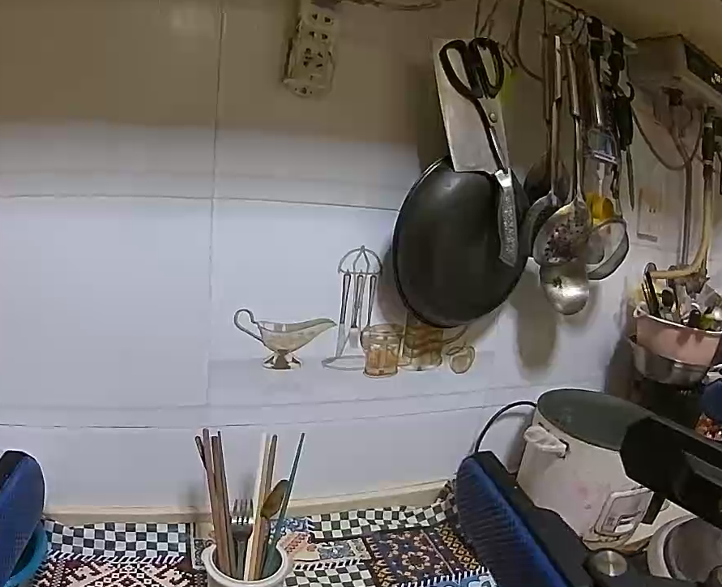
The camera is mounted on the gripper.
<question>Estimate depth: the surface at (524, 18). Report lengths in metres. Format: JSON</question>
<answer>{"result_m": 0.665}</answer>
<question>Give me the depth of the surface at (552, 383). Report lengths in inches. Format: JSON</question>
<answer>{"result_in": 33.0}</answer>
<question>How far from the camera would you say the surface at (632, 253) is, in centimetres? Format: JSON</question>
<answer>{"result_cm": 87.1}</answer>
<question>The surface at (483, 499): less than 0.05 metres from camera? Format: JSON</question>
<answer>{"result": false}</answer>
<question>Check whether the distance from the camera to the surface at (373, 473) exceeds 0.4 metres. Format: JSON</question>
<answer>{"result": true}</answer>
